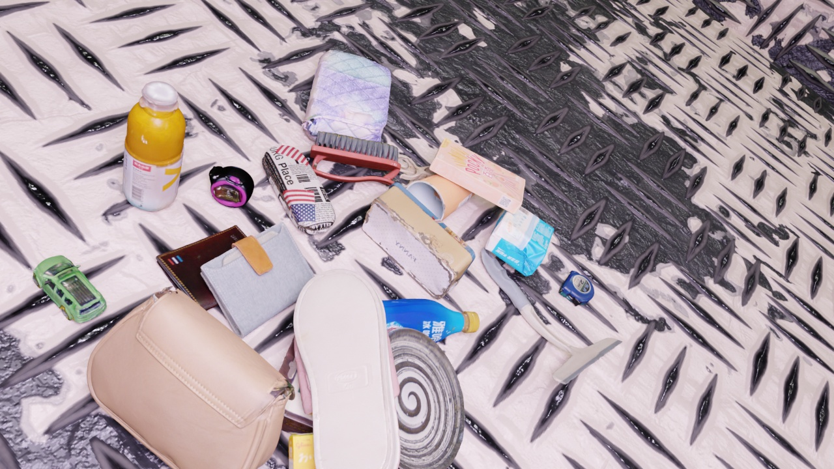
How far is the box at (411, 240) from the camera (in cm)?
88.5
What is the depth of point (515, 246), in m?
0.949
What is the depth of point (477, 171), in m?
0.965
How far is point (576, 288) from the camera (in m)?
0.988
